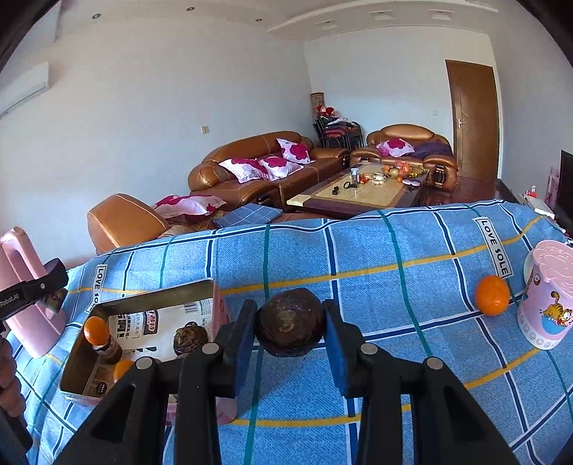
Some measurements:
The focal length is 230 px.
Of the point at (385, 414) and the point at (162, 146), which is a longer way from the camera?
the point at (162, 146)
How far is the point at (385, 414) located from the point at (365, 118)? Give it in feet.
Roughly 13.8 feet in a straight line.
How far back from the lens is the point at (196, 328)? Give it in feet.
The depth is 0.7 feet.
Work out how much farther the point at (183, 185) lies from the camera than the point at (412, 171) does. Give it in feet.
My estimate is 2.0 feet.
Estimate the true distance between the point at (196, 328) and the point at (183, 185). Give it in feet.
Estimated: 7.9 feet.
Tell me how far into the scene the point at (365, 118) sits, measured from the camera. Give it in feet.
That's 11.3 feet.
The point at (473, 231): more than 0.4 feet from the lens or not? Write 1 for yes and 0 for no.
1
